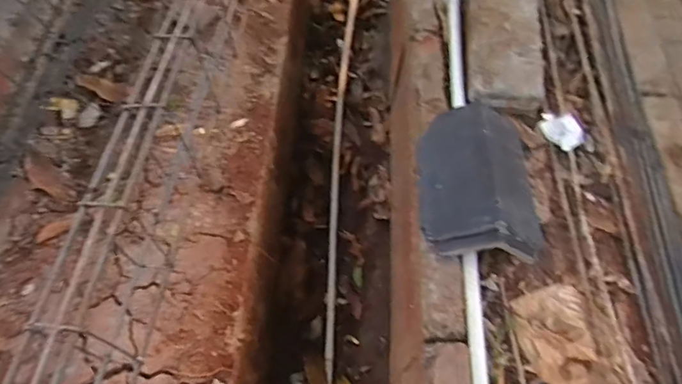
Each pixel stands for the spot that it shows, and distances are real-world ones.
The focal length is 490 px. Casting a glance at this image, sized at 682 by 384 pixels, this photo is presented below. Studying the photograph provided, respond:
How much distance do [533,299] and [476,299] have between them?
0.132 m

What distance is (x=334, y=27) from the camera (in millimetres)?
1921

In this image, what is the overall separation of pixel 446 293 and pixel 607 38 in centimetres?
76.6

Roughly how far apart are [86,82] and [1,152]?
0.923 feet

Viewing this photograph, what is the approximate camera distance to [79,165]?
49.33 inches

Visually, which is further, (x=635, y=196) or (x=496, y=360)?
(x=635, y=196)

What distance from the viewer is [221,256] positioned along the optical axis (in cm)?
113.7

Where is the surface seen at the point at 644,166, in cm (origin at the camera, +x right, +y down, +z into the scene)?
(65.6, -5.5, 106.4)

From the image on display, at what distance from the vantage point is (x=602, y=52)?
1.193 meters

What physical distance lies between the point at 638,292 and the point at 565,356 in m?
0.203

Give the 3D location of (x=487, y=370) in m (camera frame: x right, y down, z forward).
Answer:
(0.253, 0.308, 0.851)

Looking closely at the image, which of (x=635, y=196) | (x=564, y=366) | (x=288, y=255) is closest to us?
(x=564, y=366)

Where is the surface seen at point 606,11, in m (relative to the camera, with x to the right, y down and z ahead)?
(0.647, -0.438, 1.197)

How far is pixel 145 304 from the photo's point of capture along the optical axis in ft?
3.399

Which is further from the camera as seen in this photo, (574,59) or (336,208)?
(336,208)

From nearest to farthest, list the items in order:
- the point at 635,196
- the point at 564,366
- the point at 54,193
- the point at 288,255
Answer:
the point at 564,366, the point at 635,196, the point at 54,193, the point at 288,255

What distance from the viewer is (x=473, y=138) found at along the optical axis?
1003 millimetres

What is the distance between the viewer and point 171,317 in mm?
1041

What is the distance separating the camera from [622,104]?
112.5 centimetres

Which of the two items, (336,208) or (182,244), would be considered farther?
(336,208)

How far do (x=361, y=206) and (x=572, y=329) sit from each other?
826 millimetres

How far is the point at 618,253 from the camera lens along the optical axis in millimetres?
1000

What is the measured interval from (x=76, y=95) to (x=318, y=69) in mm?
864
